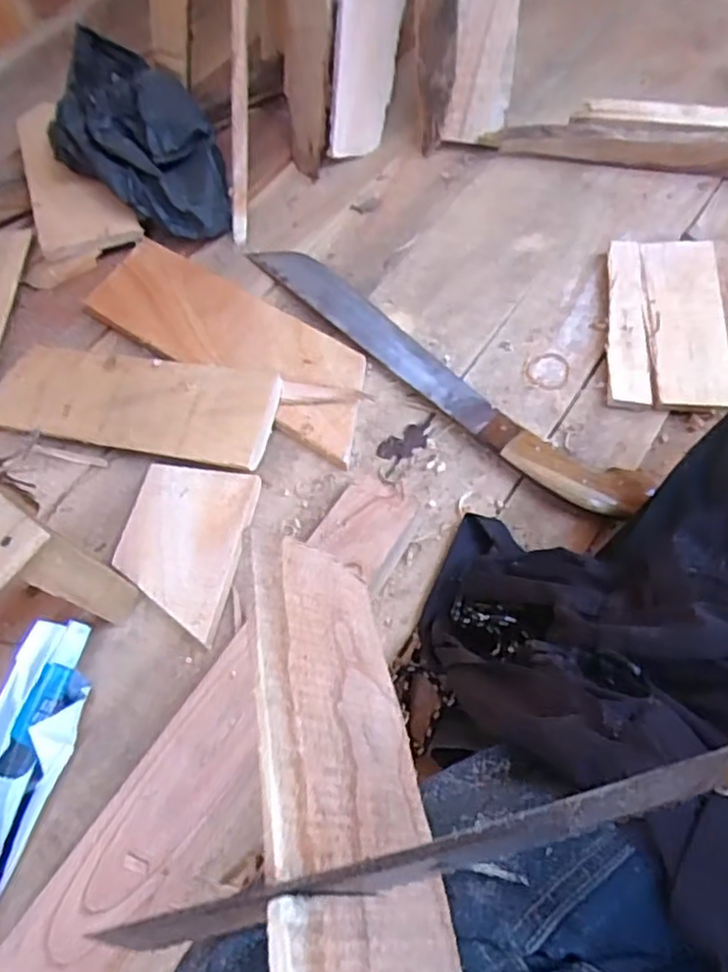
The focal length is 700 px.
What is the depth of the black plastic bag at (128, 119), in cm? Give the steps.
Edge pixels: (65, 82), (231, 214)
Real size: about 21.7 cm
Size in the image = sqrt((231 - 65)^2 + (214 - 82)^2) = 212 px
Depth = focal length * real size / size in the image = 700 * 21.7 / 212 = 71.7 cm
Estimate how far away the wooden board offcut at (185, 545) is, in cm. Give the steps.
Edge pixels: (258, 475), (202, 645)
Real size: about 14.0 cm
Size in the image = sqrt((258 - 202)^2 + (645 - 475)^2) = 179 px
Depth = focal length * real size / size in the image = 700 * 14.0 / 179 = 54.7 cm
